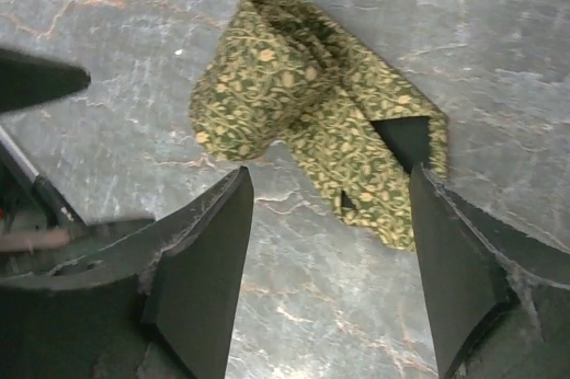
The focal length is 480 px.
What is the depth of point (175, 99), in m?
0.338
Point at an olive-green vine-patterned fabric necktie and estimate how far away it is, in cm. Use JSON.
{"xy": [294, 84], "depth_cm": 21.7}
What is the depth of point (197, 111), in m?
0.231
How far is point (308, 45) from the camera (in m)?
0.247
